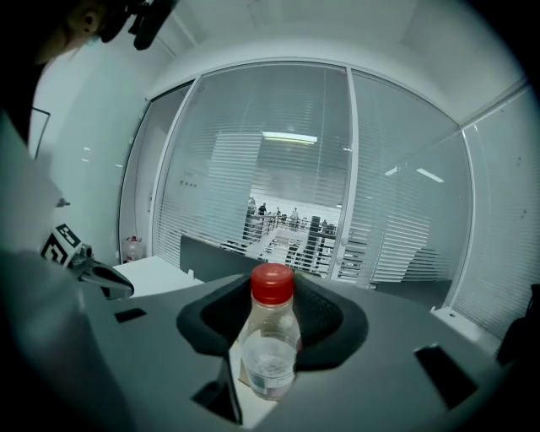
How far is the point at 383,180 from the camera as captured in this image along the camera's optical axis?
1.674 feet

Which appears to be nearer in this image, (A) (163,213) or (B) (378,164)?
(B) (378,164)

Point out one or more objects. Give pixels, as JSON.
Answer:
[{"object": "clear plastic bottle", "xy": [268, 342]}]

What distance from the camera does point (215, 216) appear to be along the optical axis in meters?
0.71

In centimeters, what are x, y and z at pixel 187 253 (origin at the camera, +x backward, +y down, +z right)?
(-66.3, 24.9, -50.0)

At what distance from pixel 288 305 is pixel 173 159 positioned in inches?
44.10

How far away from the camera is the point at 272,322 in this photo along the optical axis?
88mm

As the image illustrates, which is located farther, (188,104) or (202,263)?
(188,104)

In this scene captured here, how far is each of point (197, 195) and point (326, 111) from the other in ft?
3.03

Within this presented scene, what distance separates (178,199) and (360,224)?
1.10 m

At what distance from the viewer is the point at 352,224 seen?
0.54 meters

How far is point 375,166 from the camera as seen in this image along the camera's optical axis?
20.42 inches

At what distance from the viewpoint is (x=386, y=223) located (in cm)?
50.5

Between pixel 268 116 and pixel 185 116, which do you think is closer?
pixel 268 116

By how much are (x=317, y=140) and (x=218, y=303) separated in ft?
2.41

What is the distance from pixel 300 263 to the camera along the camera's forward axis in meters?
0.61

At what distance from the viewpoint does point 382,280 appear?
0.49 metres

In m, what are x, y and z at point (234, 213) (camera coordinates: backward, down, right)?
(-0.691, 0.010, -0.207)
